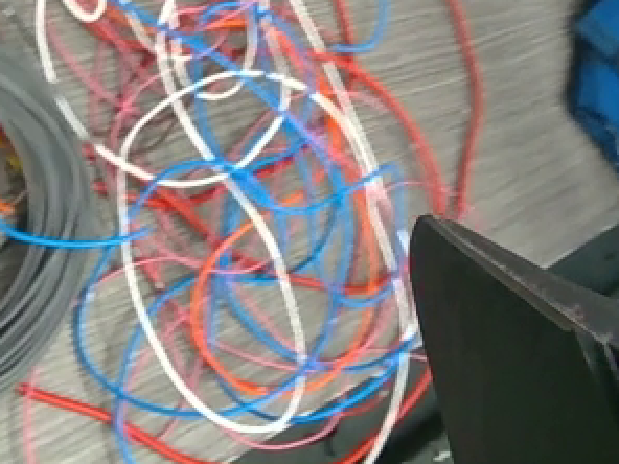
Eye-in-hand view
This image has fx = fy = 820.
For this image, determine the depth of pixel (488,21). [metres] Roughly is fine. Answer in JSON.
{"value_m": 0.47}
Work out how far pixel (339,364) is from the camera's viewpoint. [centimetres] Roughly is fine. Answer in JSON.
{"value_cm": 35}
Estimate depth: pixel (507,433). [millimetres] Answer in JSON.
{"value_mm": 115}
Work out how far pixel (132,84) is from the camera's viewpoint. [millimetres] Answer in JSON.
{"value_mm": 300}
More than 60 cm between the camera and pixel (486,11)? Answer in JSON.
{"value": false}
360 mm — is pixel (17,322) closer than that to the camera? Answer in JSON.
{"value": true}
